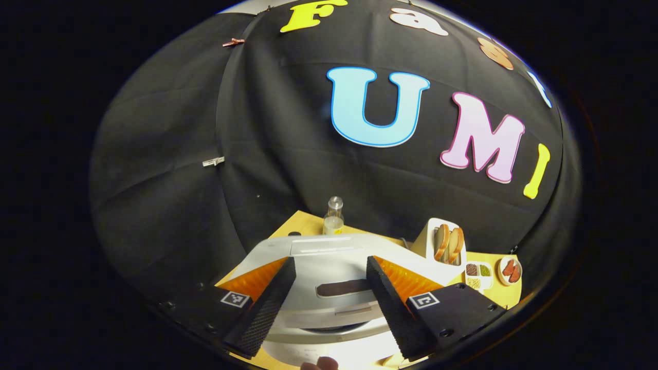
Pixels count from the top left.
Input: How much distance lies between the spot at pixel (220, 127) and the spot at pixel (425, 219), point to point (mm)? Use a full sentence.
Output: The distance of the spot at pixel (220, 127) from the spot at pixel (425, 219) is about 977mm.
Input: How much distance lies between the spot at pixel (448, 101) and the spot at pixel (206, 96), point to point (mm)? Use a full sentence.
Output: The distance of the spot at pixel (448, 101) from the spot at pixel (206, 96) is about 920mm.
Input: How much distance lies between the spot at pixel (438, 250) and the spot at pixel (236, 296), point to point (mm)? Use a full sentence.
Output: The distance of the spot at pixel (438, 250) from the spot at pixel (236, 296) is about 409mm.
